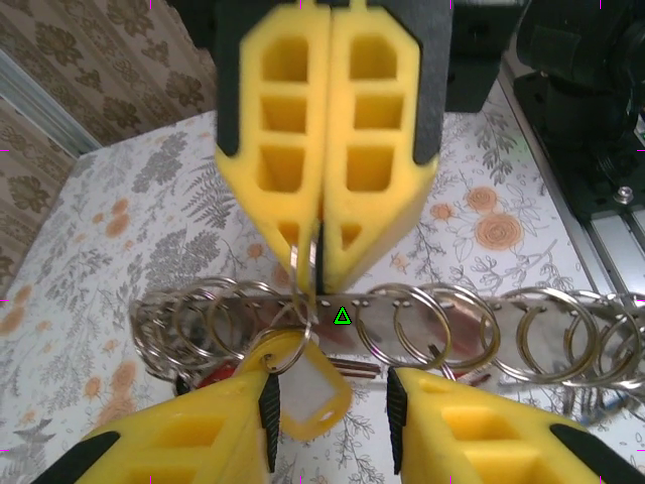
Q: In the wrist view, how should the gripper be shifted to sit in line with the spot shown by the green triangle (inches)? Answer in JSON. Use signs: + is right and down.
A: {"right_in": 0.1, "down_in": -0.4}
